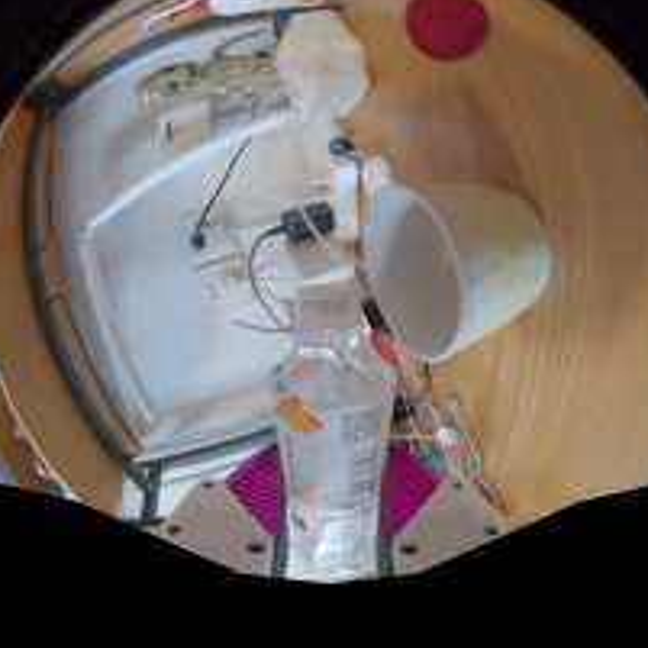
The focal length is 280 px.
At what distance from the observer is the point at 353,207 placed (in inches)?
13.21

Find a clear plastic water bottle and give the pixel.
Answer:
[330,452]

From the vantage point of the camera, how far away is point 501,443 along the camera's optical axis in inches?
8.06

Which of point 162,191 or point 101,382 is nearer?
point 162,191

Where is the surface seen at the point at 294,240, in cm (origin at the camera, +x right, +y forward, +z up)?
(-3.8, 35.4, 10.9)

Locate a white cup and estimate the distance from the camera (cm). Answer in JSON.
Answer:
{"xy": [459, 265], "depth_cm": 9.5}

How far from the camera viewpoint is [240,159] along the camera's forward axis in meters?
0.38

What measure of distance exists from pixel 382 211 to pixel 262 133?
36.7 cm

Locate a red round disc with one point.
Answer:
(446,20)

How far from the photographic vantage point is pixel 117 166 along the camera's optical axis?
31.7 centimetres

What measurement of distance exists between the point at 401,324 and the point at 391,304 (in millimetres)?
14

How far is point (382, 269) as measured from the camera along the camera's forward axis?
0.562 feet

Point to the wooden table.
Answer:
[565,162]

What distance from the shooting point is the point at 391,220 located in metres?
0.15

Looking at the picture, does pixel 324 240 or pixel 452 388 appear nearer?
pixel 452 388

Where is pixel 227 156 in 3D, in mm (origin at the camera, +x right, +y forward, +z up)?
(-157, 375, 270)

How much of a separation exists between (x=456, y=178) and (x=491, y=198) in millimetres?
73

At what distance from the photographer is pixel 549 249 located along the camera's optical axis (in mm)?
117

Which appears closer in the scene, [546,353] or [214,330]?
[546,353]

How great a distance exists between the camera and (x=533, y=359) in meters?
0.15

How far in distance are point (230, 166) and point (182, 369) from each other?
0.36 m
